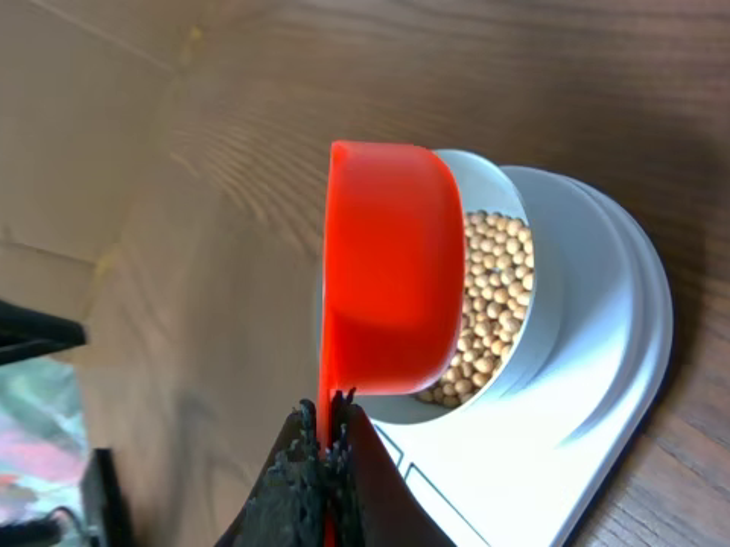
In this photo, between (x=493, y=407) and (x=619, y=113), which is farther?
(x=619, y=113)

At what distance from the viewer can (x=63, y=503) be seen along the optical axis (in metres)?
1.036

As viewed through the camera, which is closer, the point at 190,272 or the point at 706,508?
the point at 706,508

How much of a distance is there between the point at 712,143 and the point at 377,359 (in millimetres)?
204

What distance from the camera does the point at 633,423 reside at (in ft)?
0.668

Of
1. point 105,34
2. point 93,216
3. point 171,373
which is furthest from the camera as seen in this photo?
point 93,216

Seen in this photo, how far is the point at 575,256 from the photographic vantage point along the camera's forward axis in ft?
0.681

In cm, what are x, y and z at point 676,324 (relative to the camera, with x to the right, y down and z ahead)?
(12.6, 2.1, 21.6)

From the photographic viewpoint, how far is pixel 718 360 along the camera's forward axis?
0.665 feet

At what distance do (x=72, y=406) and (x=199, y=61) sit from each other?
74.1 centimetres

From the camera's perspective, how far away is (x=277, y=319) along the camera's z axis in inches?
16.81

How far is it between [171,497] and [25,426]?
676 mm

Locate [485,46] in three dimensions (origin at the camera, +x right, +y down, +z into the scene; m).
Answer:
(0.078, -0.149, 0.331)

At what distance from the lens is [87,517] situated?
0.564 m

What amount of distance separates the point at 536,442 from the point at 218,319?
372mm

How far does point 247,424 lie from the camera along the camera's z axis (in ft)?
1.377

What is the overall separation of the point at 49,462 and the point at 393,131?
1061mm

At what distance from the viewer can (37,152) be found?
0.766 m

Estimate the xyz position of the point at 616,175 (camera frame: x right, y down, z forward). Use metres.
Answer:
(0.119, -0.047, 0.248)

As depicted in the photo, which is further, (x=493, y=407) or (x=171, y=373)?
(x=171, y=373)

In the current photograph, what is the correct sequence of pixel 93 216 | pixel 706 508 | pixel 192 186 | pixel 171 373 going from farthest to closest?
pixel 93 216, pixel 192 186, pixel 171 373, pixel 706 508

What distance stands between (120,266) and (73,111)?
0.271m

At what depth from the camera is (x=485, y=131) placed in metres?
0.313
